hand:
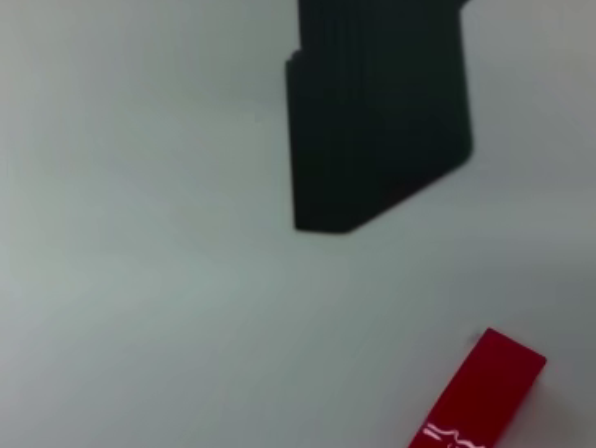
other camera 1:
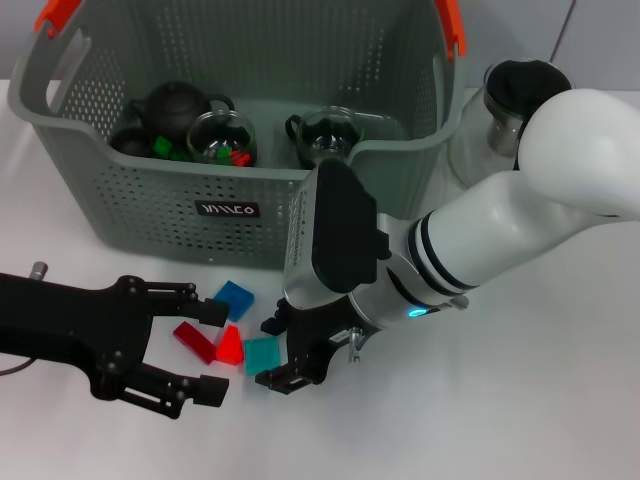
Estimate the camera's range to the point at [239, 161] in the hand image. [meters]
0.283m
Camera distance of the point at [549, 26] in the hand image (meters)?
0.324m
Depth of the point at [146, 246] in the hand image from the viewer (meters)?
0.263m
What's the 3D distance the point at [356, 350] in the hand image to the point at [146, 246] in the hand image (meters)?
0.063m
